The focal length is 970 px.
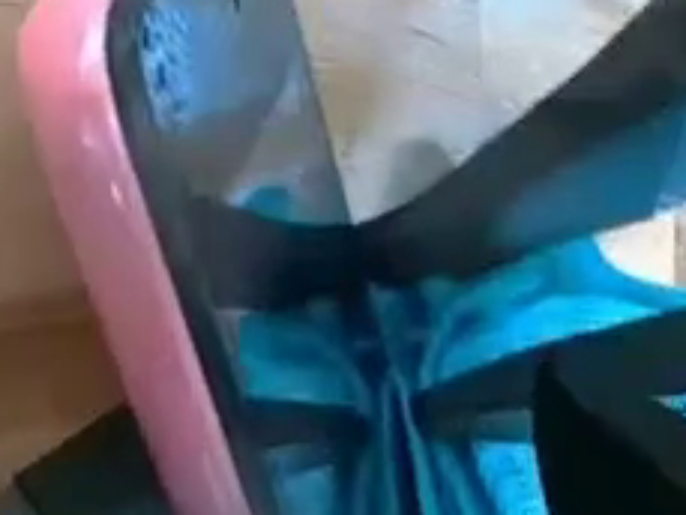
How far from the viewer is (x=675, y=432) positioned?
0.086 m

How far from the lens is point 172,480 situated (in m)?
0.079

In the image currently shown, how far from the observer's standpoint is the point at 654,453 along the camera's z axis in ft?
0.268

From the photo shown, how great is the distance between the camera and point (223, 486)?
0.081m

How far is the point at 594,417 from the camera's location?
0.297 ft

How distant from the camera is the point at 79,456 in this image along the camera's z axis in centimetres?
7.8

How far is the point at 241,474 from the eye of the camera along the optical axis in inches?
3.26

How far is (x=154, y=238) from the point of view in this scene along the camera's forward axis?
0.076 metres
